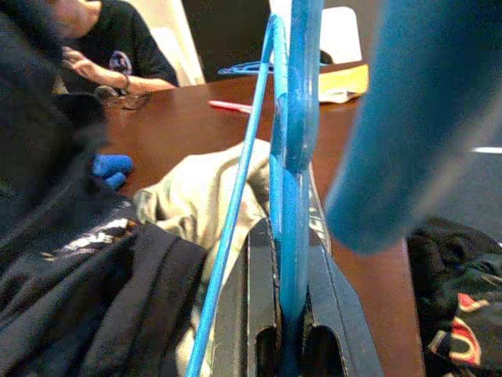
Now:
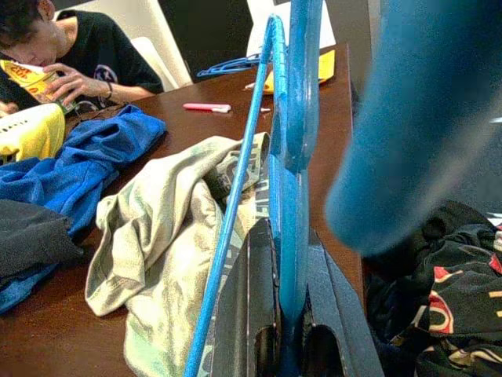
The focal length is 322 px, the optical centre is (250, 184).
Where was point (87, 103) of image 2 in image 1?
[108, 88]
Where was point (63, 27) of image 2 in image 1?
[90, 10]
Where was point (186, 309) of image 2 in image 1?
hidden
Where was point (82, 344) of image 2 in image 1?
hidden
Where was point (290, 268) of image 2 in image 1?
on the gripper
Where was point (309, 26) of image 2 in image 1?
on the gripper
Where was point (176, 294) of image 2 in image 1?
hidden
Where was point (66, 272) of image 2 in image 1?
hidden
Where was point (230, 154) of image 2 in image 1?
hidden
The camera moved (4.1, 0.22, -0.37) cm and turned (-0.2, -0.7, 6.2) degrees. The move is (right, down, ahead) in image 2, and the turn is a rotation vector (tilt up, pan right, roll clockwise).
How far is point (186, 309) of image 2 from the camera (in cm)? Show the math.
Same point in image 1: hidden, so can't triangulate
Depth by eye ~ 19.2 cm
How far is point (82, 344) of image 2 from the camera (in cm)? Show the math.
Same point in image 1: hidden, so can't triangulate
Depth by eye ~ 23.5 cm
